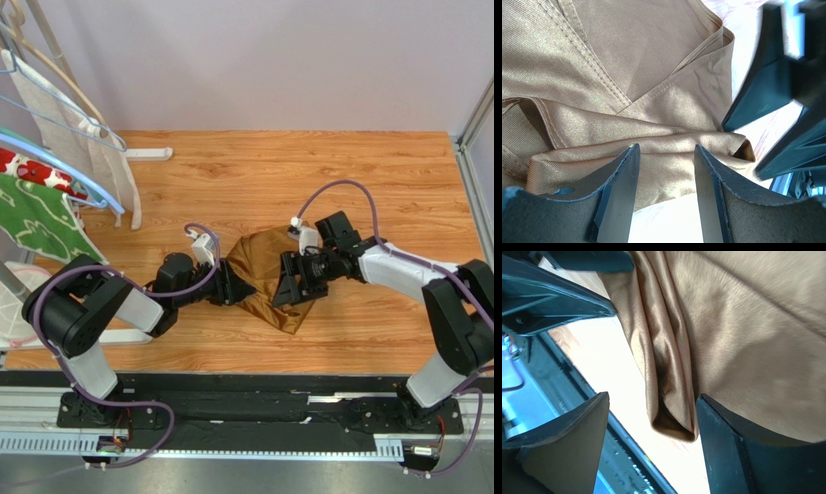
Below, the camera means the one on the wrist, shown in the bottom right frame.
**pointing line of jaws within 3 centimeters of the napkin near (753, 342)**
nope

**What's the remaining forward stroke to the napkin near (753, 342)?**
The napkin near (753, 342): 19 millimeters.

